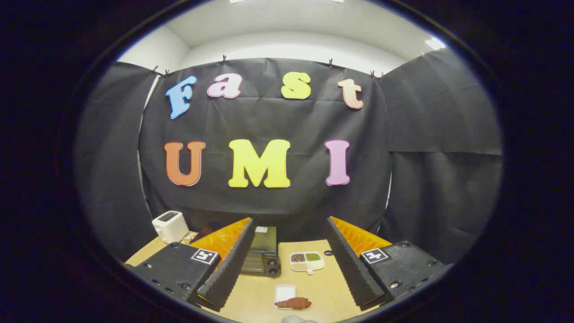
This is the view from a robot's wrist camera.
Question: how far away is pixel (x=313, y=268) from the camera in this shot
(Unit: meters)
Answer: 0.466

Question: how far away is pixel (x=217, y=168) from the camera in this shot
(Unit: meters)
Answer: 0.768

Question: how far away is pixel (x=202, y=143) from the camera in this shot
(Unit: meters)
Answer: 0.751

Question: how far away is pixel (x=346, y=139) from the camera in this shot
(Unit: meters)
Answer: 0.836

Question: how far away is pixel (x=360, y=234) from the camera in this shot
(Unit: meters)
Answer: 0.101

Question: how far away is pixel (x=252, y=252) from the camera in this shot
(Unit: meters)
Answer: 0.395

